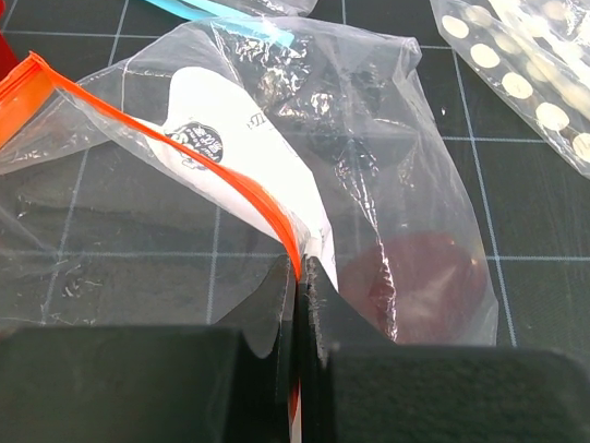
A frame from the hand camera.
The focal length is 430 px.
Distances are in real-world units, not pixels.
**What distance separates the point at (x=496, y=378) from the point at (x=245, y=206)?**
12.3 cm.

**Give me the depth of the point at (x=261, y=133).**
17.8 cm.

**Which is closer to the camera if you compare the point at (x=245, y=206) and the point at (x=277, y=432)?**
The point at (x=277, y=432).

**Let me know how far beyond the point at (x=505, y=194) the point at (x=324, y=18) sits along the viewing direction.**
7.9 cm.

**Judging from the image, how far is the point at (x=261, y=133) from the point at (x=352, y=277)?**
15.1 cm.

